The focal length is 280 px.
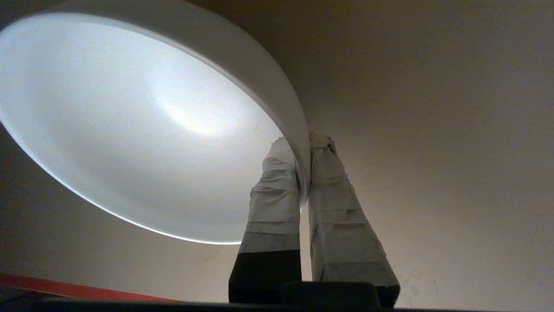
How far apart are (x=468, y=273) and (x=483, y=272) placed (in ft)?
0.04

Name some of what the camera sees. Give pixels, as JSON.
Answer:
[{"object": "dish", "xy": [130, 130]}]

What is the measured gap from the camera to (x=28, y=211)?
23.1 cm

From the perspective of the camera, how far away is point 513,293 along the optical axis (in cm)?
27.1

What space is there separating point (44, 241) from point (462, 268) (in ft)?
1.29

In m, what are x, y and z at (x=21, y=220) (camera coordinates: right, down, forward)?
(-0.217, 0.052, 0.233)

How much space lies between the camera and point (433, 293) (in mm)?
295

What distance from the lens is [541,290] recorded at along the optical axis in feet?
0.87

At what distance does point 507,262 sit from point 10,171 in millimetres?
472

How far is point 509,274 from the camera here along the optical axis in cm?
27.6

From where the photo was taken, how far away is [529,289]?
10.53 inches

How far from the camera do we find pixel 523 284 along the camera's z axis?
27.0 centimetres

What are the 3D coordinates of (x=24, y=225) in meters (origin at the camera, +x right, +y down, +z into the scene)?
(-0.213, 0.057, 0.232)

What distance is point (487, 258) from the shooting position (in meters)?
0.28
